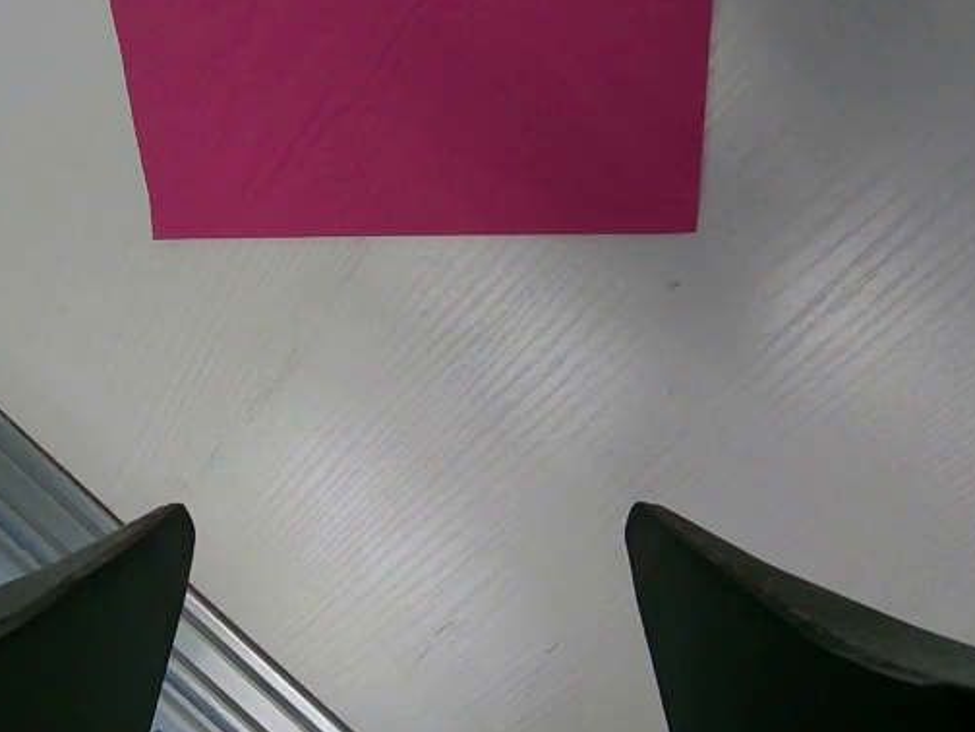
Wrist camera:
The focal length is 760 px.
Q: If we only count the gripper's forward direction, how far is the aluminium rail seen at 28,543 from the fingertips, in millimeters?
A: 129 millimeters from the fingertips.
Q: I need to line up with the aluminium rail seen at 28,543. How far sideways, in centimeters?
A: 20.5 centimeters left to line up with the aluminium rail seen at 28,543.
